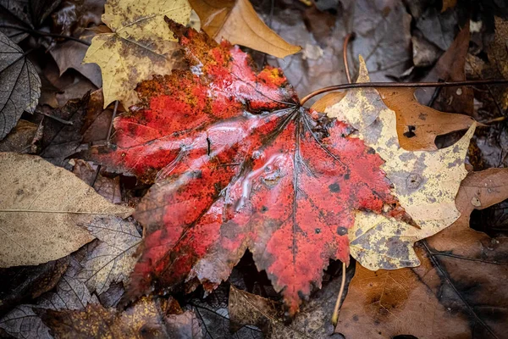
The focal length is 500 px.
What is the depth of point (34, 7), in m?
0.178
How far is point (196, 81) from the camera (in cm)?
14.6
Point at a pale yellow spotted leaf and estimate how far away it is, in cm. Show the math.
Location: (407, 180)
Edge pixels: (361, 59), (416, 264)
Size in the image = sqrt((416 - 361)^2 + (264 - 59)^2) = 212 px
Actual size ≈ 6.5 cm
Distance from the camera = focal length * actual size / size in the image = 500 * 6.5 / 212 = 15.3 cm
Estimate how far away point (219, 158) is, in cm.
14.5
